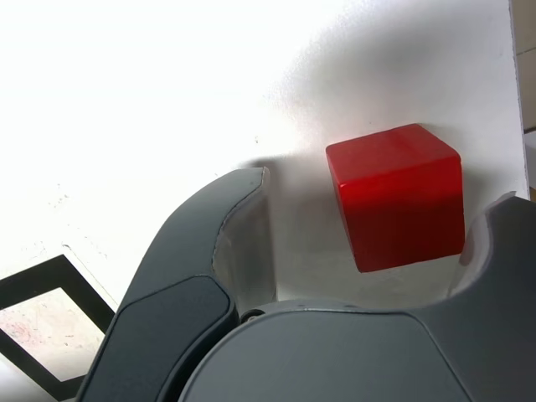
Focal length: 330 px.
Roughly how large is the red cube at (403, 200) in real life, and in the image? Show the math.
Physical size: about 5.4 cm
Opposite edges: (387, 131), (418, 261)
Apparent size = sqrt((418 - 387)^2 + (261 - 131)^2) = 134 px
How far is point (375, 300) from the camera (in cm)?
18.3
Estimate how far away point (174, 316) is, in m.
0.069
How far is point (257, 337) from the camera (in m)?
0.060
